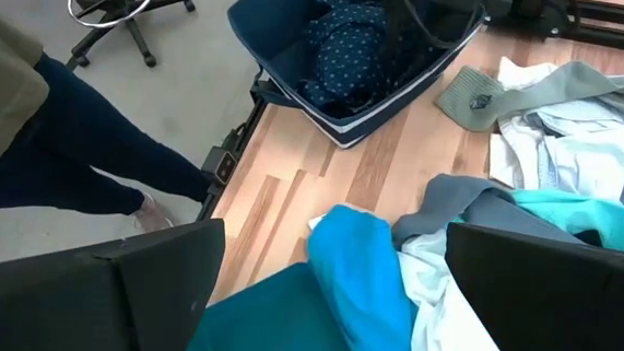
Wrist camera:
How much distance separates the camera from point [489, 297] in mm? Roughly is fine. Spell it out.
Ninety-five millimetres.
Please report the distance between the lens and point [211, 31]. Report lengths in mm. Roughly is fine. Spell it out.
One thousand eight hundred twenty-five millimetres.
Looking at this photo, would you say point [108, 317] is nearer to the camera than point [235, 173]?
Yes.
